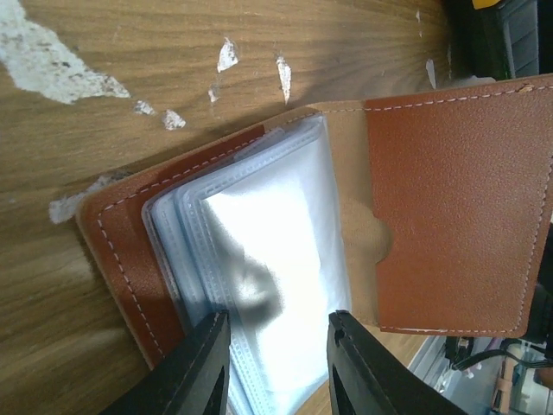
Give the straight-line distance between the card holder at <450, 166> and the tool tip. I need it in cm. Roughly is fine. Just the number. 7
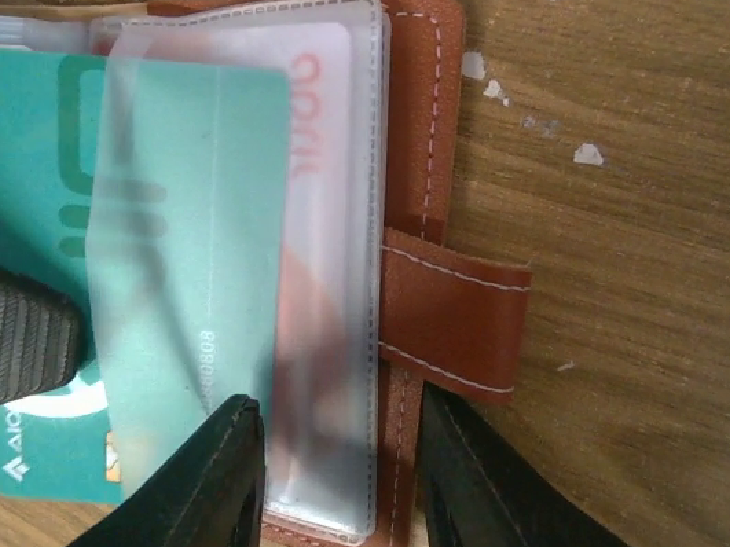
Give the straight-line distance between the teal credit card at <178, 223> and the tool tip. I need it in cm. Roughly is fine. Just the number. 5
